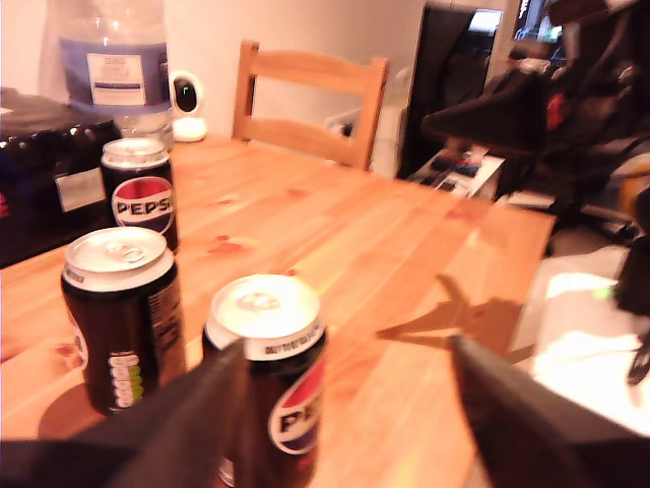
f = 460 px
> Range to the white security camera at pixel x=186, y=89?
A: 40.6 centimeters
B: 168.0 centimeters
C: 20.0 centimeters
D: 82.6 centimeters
D
